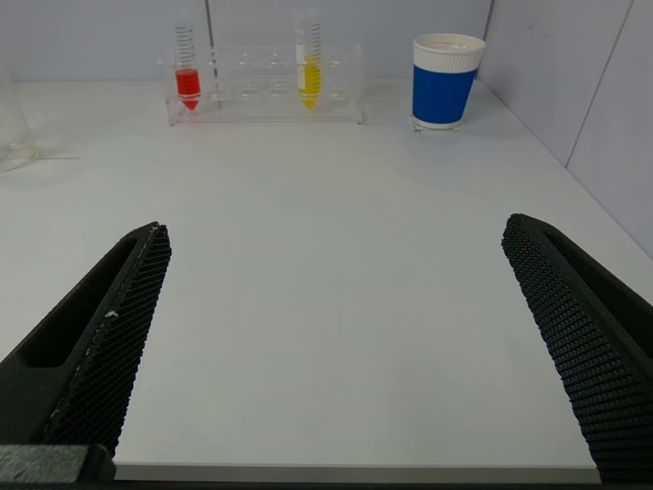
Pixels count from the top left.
The yellow tube at (309, 69) sits 20.6 inches from the camera.
The estimated depth of point (34, 22) from the camera is 24.3 inches.
From the viewpoint of this photo, the red tube at (187, 75) is 20.5 inches away.
